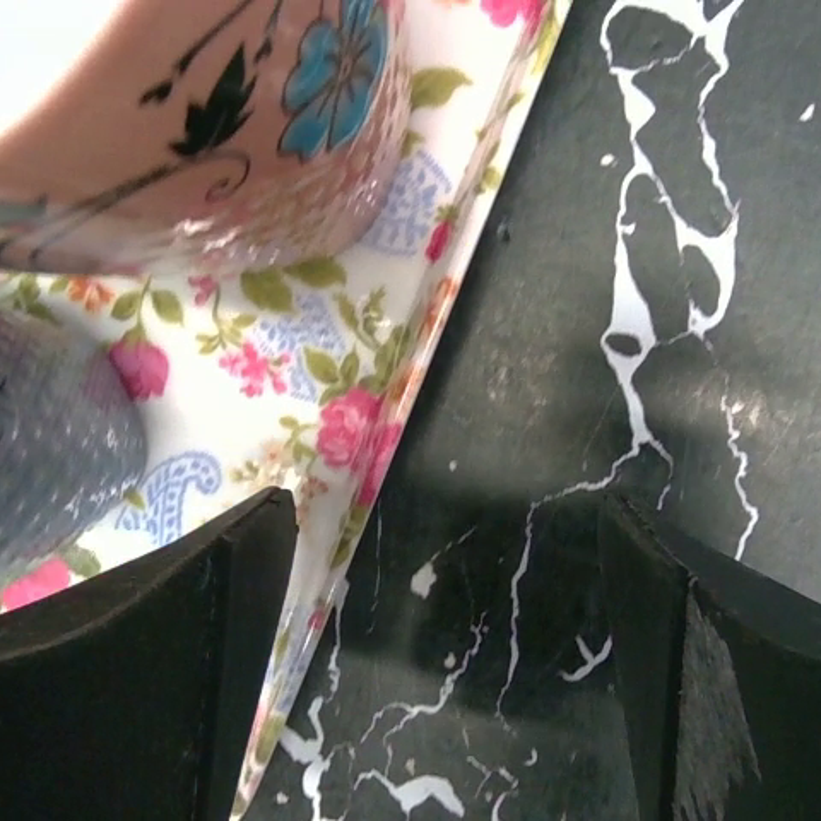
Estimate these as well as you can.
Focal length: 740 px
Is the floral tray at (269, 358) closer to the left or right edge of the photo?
Left
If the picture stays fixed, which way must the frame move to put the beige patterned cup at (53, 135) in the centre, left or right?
Left
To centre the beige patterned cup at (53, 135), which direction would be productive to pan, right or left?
Left
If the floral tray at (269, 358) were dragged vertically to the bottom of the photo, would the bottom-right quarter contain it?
No
